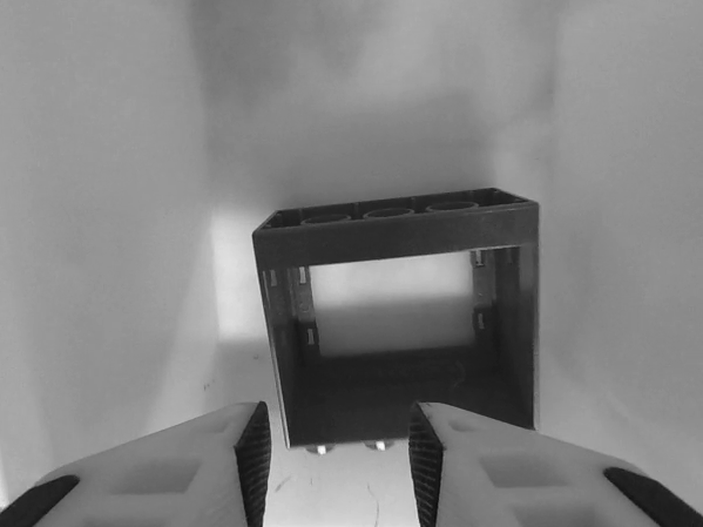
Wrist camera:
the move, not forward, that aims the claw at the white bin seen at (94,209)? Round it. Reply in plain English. 0.07 m to the left and 0.02 m up to line up with the white bin seen at (94,209).
